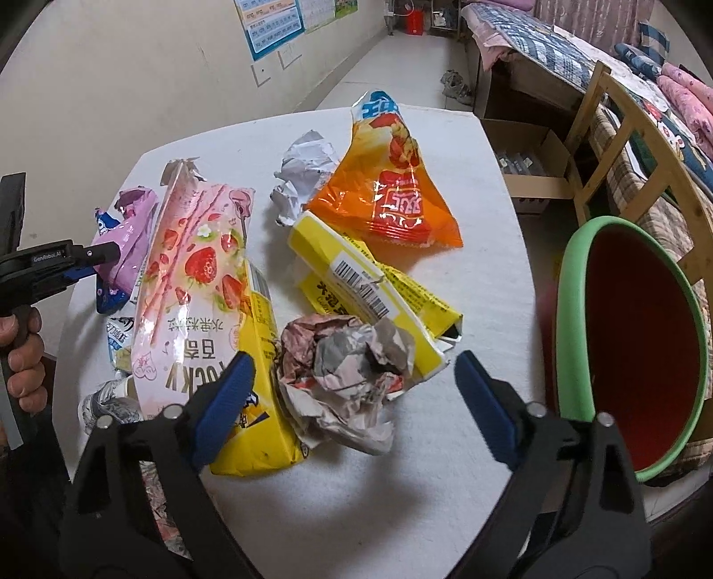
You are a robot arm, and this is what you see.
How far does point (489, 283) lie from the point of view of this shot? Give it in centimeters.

18.5 cm

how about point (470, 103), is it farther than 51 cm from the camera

Yes

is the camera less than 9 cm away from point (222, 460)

No

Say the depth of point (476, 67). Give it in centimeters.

82.3 cm

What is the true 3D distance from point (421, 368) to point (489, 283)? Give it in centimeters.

9.6 cm

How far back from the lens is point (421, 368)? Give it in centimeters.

12.9 cm

